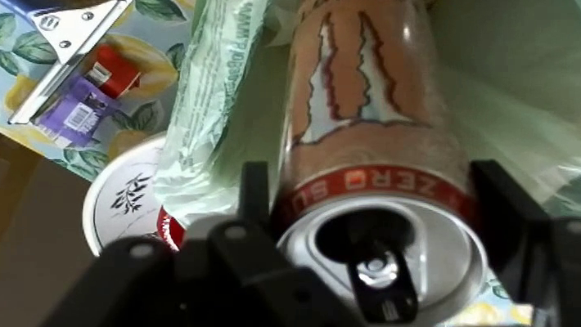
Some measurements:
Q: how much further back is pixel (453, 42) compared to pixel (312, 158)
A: About 23.2 centimeters.
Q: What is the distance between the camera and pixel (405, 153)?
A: About 14.5 centimeters.
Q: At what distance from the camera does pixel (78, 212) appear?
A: About 85.7 centimeters.
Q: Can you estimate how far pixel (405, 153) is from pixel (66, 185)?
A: About 79.9 centimeters.
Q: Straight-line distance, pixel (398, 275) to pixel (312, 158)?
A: About 3.6 centimeters.
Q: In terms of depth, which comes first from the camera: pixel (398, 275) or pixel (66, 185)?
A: Pixel (398, 275).
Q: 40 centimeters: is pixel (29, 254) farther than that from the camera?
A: Yes.
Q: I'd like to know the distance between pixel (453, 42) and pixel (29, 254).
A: About 63.4 centimeters.
